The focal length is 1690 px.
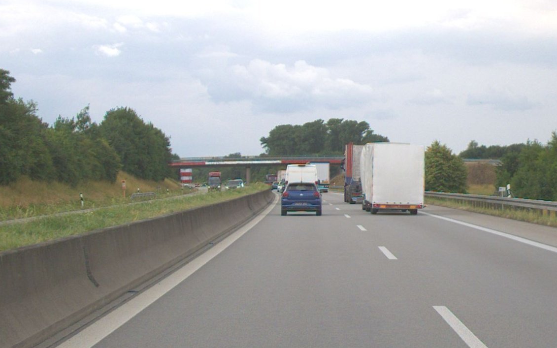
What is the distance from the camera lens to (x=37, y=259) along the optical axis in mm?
16079

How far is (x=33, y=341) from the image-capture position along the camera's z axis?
14.4 meters

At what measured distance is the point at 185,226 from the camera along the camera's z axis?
31627mm

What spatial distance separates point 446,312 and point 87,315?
165 inches

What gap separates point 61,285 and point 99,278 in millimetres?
2553

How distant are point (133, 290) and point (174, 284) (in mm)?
2353

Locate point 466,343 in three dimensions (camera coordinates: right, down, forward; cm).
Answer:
(172, 154, 1538)

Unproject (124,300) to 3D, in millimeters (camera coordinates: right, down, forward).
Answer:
(-1847, 1507, 20303)

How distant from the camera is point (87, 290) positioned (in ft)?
60.5

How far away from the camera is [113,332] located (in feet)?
53.9

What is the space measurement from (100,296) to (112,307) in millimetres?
493

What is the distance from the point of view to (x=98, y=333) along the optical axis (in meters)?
16.3

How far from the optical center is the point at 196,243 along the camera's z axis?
107 feet

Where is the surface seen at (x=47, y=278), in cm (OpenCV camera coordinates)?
(-223, 100, 1633)

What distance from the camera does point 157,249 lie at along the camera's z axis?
2614cm

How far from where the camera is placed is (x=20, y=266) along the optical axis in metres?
15.1
